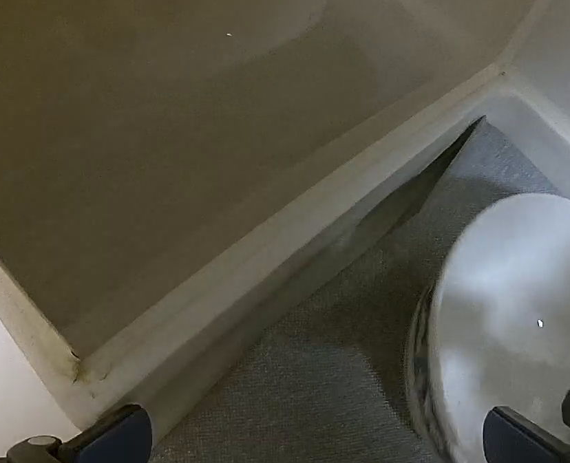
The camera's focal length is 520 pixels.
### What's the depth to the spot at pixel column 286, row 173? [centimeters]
It's roughly 15.8 cm from the lens.

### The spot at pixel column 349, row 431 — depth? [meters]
It's 0.191 m away.

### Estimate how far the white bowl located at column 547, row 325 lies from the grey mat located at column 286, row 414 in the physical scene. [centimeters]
About 10.8 cm, straight-line.

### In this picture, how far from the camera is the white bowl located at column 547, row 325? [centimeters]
Looks like 17.7 cm.

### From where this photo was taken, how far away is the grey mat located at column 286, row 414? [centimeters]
Looks like 19.1 cm.

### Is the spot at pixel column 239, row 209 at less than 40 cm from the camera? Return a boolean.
True

